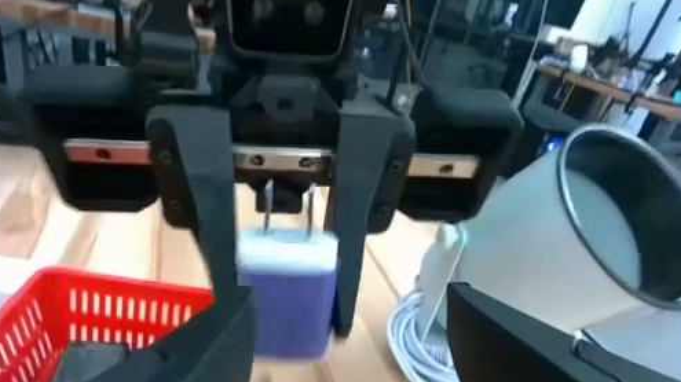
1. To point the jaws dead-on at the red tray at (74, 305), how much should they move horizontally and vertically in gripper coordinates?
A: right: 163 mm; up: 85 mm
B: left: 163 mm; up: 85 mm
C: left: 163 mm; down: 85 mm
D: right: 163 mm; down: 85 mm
C
